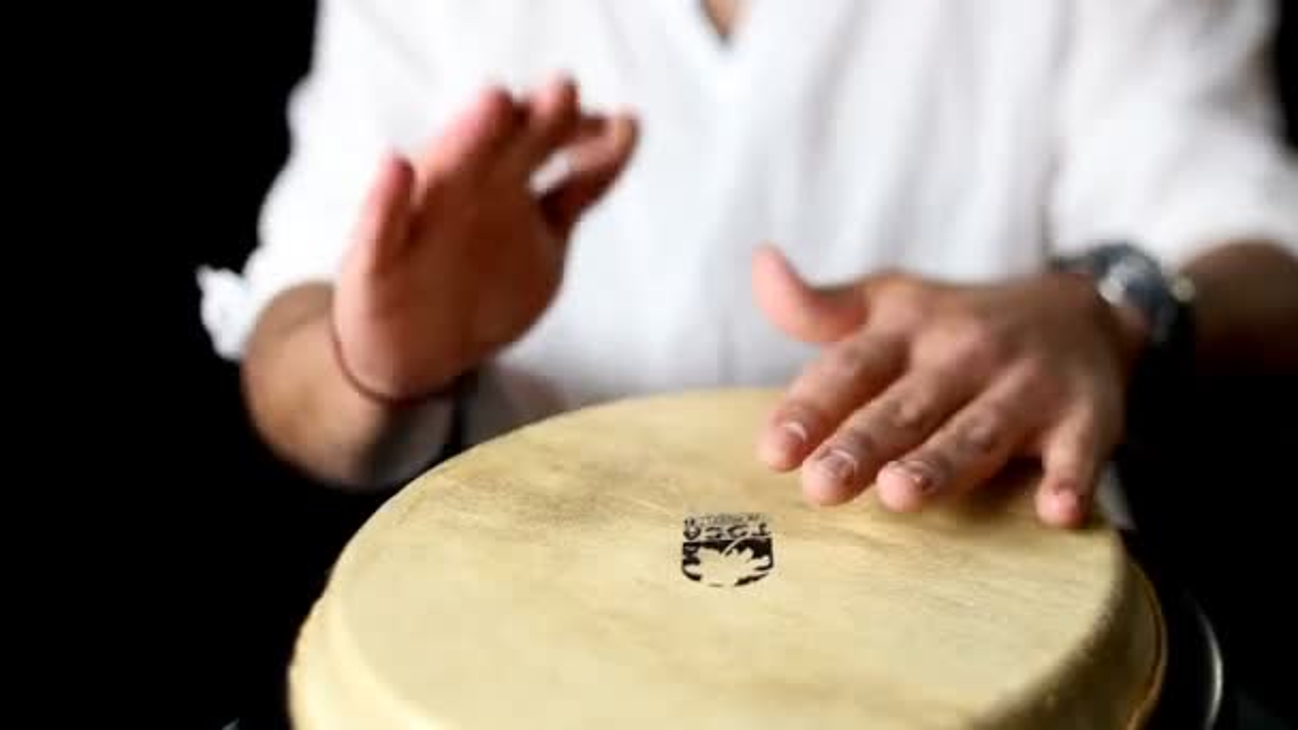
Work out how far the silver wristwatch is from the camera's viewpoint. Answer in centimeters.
88.7 cm
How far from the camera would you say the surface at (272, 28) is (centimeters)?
106.2 cm
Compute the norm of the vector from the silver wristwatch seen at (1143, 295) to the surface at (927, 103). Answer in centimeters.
16.7 cm
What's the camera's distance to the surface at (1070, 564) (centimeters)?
66.2 cm
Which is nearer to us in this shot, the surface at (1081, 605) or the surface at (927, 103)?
The surface at (1081, 605)
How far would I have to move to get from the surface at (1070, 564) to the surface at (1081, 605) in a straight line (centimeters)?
2.2 cm
